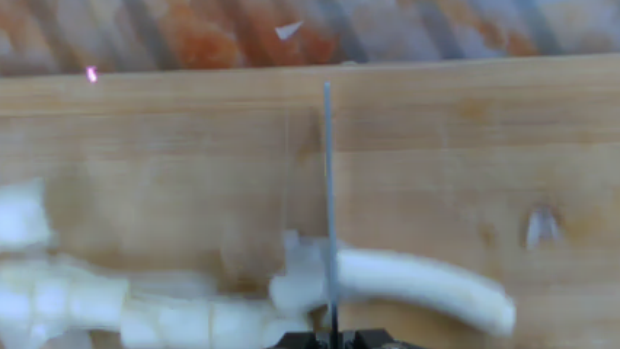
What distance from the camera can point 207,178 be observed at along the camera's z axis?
30.2 cm

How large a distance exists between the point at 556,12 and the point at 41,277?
0.260 m

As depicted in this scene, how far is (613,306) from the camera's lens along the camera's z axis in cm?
28.8

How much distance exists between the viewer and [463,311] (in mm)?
284

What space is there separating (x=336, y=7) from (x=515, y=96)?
0.307 ft

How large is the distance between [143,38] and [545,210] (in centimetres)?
20.4

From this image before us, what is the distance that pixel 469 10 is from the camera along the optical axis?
0.307m

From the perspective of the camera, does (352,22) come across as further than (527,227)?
Yes

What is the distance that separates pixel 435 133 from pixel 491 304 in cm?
7.9

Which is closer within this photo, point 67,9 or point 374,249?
point 374,249

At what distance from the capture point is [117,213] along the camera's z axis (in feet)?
1.002

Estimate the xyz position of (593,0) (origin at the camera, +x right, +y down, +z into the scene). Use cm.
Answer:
(13.2, -8.1, 30.2)

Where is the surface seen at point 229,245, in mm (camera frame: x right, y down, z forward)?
(-37, 32, 302)

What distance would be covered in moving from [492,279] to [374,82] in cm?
10.4

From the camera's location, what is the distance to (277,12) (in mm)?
314

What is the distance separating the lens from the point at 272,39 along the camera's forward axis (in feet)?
1.032

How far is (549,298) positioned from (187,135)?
17.9cm

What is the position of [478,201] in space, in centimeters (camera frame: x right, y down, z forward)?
(7.5, 1.2, 29.1)

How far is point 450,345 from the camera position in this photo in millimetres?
295

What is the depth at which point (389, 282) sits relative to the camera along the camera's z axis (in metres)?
0.284
